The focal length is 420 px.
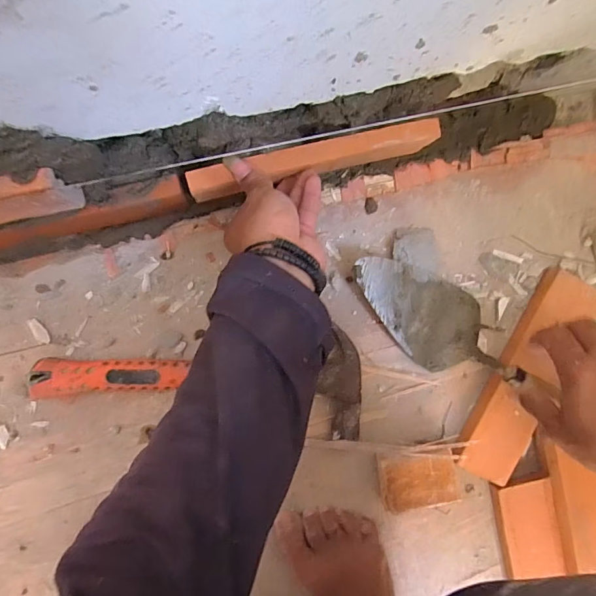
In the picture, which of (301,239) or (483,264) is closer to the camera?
(301,239)

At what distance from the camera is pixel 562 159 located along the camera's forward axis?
448 millimetres

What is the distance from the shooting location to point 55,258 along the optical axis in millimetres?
418

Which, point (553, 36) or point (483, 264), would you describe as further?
point (483, 264)

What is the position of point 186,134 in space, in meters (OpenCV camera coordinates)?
(-0.095, -0.140, 0.362)

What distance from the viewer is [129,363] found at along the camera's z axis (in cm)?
40.1

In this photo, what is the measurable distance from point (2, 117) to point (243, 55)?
15.7 cm

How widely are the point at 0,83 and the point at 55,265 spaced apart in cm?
21.6

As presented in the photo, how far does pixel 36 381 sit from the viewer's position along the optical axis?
389 mm

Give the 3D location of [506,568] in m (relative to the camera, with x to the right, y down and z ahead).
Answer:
(0.218, 0.283, 0.444)

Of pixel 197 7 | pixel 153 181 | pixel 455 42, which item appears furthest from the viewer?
pixel 153 181

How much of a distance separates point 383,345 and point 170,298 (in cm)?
22.3

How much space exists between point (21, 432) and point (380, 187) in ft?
1.418

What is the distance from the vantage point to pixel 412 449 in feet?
1.334

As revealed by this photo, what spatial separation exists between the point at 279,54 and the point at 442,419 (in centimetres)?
37.6

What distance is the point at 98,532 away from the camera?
20.3 cm

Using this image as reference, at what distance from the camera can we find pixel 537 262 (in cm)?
45.3

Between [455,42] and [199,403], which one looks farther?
[455,42]

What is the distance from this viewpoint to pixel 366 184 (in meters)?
0.442

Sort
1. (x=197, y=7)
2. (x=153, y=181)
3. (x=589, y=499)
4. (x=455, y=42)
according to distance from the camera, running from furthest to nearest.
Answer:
1. (x=589, y=499)
2. (x=153, y=181)
3. (x=455, y=42)
4. (x=197, y=7)

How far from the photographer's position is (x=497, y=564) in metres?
0.450

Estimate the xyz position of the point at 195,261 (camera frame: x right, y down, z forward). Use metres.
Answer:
(-0.103, -0.036, 0.427)

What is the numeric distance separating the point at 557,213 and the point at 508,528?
334 millimetres
